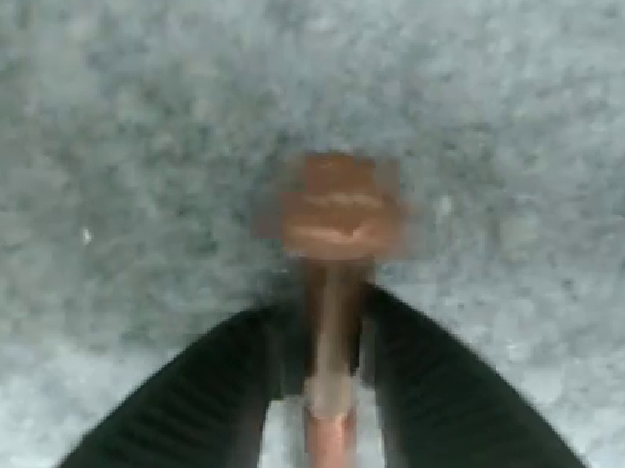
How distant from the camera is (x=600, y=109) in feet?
0.417

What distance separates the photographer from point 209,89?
124 millimetres

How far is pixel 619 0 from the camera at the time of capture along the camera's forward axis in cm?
11.5

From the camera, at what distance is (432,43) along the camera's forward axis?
0.119m

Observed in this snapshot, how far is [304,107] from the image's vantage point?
126 millimetres

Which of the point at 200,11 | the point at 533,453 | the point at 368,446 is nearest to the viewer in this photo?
the point at 533,453

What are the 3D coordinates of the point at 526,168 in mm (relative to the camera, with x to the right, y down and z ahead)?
(43, -13, 134)

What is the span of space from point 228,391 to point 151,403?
0.011m

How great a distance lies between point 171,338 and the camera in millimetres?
156

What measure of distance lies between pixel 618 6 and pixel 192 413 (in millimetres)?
98

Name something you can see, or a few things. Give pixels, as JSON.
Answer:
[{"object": "copper bolt", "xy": [340, 211]}]

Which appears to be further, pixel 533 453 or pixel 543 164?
pixel 543 164

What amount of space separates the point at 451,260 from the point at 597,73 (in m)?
0.048

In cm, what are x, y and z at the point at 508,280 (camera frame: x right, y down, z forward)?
(4.3, 1.0, 14.9)

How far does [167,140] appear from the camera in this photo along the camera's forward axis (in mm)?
130

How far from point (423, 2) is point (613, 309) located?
86mm

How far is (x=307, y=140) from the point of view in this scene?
13.0cm

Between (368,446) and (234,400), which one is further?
(368,446)
